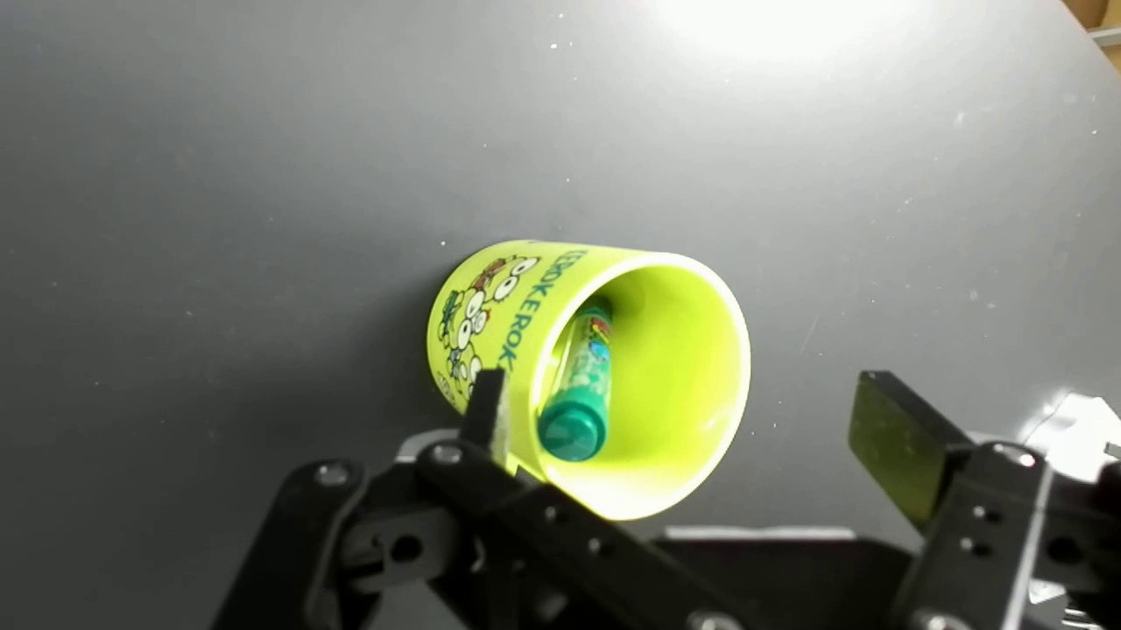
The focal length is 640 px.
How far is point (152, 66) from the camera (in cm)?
20.2
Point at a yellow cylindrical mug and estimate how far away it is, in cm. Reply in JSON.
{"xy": [569, 273], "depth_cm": 19.2}
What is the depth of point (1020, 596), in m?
0.075
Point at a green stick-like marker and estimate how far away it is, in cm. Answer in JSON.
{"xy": [582, 389], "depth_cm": 18.0}
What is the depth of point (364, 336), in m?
0.248
